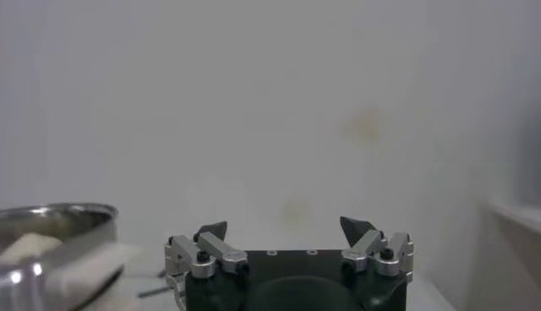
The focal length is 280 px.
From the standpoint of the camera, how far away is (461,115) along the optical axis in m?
0.558

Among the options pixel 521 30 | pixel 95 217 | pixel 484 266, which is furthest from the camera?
pixel 484 266

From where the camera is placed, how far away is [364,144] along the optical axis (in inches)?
22.72

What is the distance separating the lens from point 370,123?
57.2cm

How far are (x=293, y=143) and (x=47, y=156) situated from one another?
1.903 feet

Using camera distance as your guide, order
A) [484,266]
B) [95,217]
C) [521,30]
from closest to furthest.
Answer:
[95,217], [521,30], [484,266]

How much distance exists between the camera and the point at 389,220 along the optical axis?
58.9cm

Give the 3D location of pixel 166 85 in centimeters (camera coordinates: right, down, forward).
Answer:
(-22.9, -16.1, 59.7)

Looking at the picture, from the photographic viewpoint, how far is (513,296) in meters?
0.585

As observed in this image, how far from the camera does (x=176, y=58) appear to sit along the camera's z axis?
0.589 m

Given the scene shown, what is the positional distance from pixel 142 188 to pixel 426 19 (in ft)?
2.279

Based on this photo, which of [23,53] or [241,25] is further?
[23,53]

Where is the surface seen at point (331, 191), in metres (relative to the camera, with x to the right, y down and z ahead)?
(0.125, 0.065, 0.591)

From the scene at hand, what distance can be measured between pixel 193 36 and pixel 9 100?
0.473 metres

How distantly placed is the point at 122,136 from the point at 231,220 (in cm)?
31.0

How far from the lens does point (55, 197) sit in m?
0.657

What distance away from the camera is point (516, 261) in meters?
0.578

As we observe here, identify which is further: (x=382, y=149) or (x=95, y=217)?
(x=382, y=149)

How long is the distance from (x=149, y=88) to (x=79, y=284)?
1.468ft

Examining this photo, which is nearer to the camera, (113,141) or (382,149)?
(382,149)

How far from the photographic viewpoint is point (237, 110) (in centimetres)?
58.9

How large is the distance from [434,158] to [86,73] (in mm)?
776

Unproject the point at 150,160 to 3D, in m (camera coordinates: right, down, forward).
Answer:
(-0.275, 0.000, 0.623)
